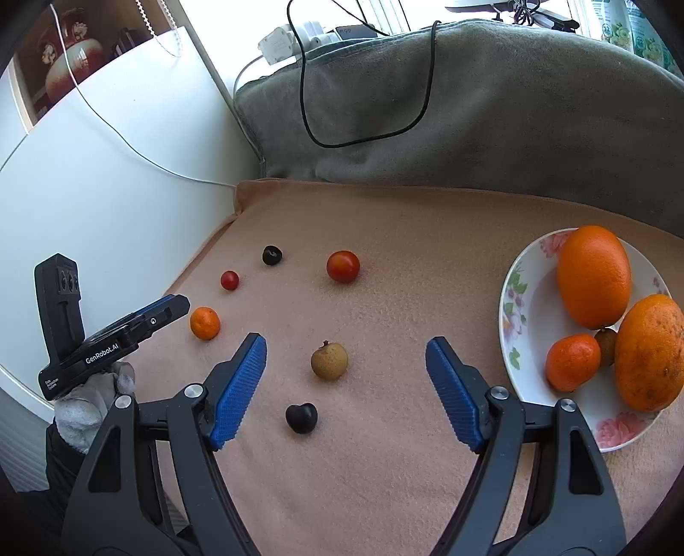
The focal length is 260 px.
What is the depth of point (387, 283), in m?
0.242
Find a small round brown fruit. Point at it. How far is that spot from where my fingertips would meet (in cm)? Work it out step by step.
Where the fingertips would meet: at (346, 342), depth: about 12.9 cm
Small round brown fruit: at (328, 359), depth: about 18.8 cm
Forward = object depth - fingertip depth = 18.8 - 12.9 = 5.9 cm
Right of the fingertips: about -1.2 cm
Down from the fingertips: about 3.0 cm
Distance = sqrt(forward^2 + right^2 + down^2) = sqrt(5.9^2 + (-1.2)^2 + 3.0^2) = 6.7 cm
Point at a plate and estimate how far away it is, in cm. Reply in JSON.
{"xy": [533, 321], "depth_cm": 15.2}
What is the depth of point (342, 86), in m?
0.235
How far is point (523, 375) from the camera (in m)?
0.123
